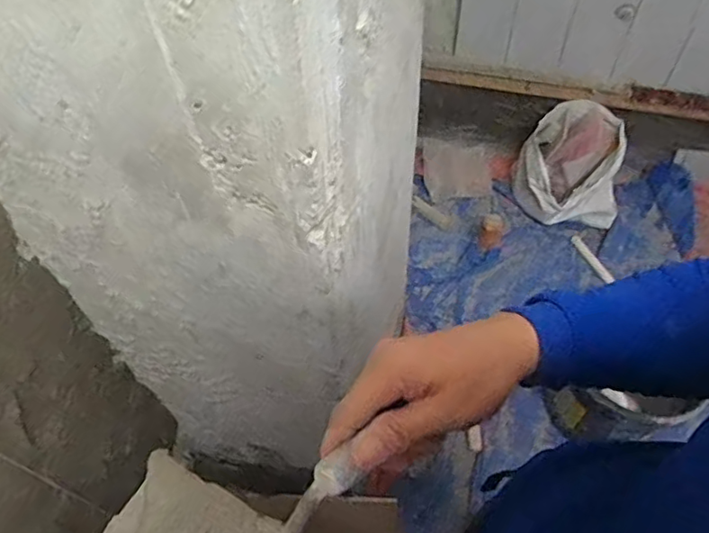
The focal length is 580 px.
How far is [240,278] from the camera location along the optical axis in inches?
21.31

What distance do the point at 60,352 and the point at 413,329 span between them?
111.8 cm

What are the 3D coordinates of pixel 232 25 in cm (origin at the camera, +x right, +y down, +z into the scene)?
(-6.6, -13.0, 31.5)

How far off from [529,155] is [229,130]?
4.917 feet

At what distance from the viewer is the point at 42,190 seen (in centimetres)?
51.4

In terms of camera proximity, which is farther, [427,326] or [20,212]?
[427,326]

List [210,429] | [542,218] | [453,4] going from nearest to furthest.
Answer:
1. [210,429]
2. [453,4]
3. [542,218]

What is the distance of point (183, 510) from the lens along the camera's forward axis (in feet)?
1.039

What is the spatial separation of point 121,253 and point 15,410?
0.718 feet

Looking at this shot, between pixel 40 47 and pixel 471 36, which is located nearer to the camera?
pixel 40 47

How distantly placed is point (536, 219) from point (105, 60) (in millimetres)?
1678

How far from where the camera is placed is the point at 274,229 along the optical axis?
46.5 cm

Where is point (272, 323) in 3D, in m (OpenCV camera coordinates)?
(-0.085, 0.059, 0.601)

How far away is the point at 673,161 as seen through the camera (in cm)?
184.3

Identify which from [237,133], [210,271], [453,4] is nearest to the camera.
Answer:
[237,133]

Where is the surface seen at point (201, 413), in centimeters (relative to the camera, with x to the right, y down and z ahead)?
(-24.7, 23.8, 94.7)

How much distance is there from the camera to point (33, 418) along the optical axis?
651 millimetres

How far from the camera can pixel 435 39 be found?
70.24 inches

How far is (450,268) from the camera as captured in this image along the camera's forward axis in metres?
1.756

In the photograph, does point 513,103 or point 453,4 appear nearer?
point 453,4

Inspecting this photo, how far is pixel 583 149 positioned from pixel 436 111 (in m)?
0.494

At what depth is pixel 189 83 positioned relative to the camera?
361 millimetres

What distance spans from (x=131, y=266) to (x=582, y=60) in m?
1.544
